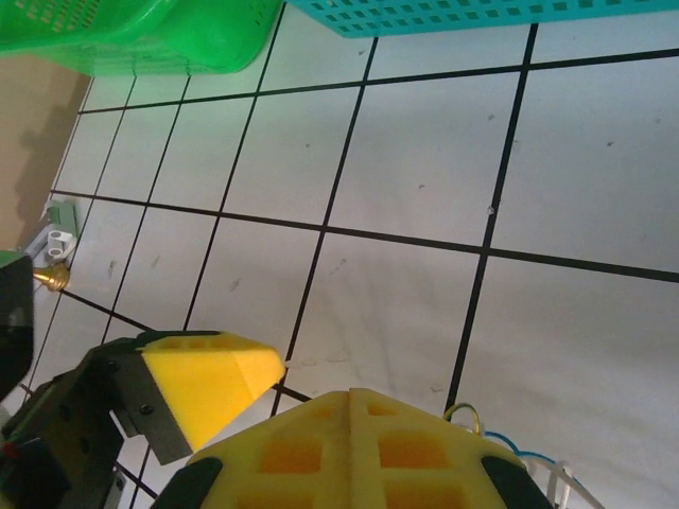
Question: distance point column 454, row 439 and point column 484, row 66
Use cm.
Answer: 22cm

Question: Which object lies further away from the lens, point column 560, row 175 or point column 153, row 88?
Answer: point column 153, row 88

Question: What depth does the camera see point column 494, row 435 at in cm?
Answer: 18cm

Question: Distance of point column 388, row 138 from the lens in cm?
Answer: 25cm

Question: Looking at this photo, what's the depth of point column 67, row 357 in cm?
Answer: 38cm

